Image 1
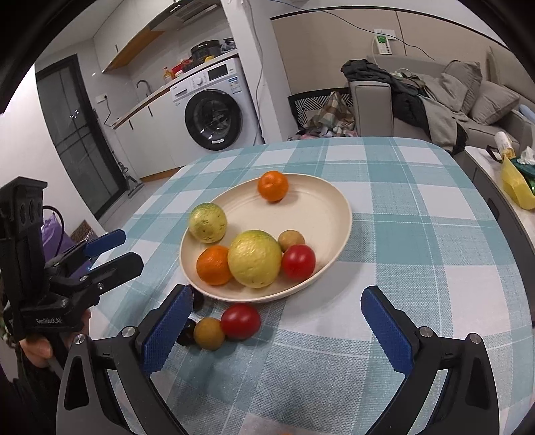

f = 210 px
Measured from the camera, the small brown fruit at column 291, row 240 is 7.8 inches away.
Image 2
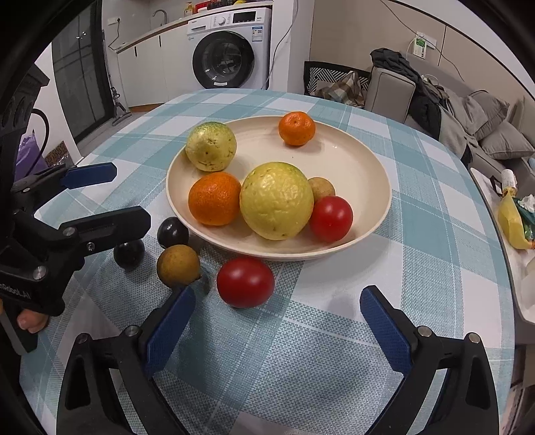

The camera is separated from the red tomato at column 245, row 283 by 4.2 inches.
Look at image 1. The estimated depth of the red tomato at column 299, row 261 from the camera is 6.8 inches.
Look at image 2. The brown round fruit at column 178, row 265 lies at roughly 4.2 inches from the camera.
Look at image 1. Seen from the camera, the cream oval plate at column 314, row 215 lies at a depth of 10.0 inches.
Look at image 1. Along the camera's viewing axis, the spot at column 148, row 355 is 2.2 inches out.
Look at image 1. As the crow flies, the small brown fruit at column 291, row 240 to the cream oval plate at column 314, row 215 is 2.8 inches.
